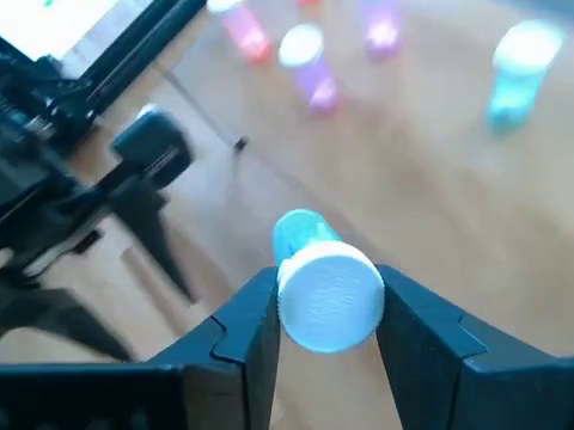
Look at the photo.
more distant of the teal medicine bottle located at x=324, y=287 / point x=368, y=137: point x=368, y=137
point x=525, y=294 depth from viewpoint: 210 mm
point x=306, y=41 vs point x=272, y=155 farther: point x=272, y=155
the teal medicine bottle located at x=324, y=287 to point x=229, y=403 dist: 44 mm
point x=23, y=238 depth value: 204 mm
